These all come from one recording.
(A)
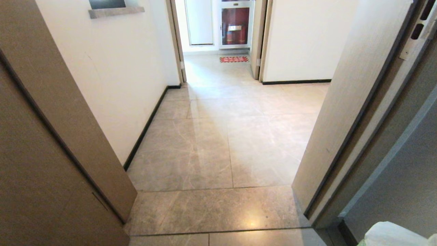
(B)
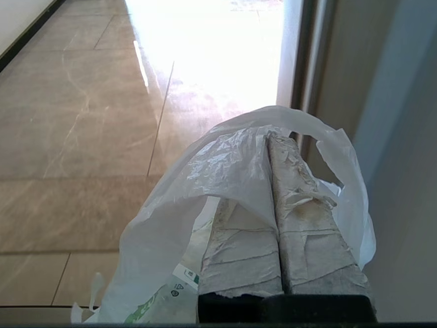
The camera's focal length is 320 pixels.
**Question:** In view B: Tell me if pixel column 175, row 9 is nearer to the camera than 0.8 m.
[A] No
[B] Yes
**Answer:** A

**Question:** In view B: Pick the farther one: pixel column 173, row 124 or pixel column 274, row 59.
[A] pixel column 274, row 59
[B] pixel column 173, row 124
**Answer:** A

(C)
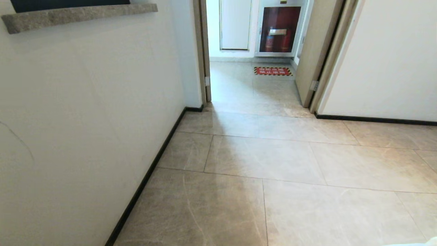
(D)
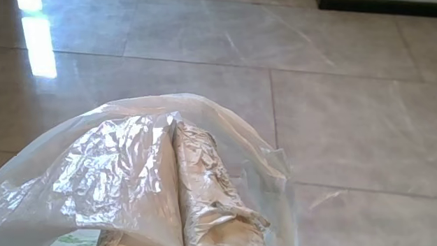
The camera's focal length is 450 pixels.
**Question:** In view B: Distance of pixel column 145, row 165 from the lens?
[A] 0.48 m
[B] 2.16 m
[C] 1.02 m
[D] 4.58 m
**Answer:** C

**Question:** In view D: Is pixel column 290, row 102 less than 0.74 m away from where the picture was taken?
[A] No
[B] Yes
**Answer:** A

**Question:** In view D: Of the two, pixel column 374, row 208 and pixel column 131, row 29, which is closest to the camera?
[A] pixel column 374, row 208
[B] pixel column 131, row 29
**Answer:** A

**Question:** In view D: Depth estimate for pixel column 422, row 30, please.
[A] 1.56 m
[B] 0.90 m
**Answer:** A

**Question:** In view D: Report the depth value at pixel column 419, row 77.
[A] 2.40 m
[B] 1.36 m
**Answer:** B

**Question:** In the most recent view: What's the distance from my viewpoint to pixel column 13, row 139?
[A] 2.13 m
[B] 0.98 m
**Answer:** B

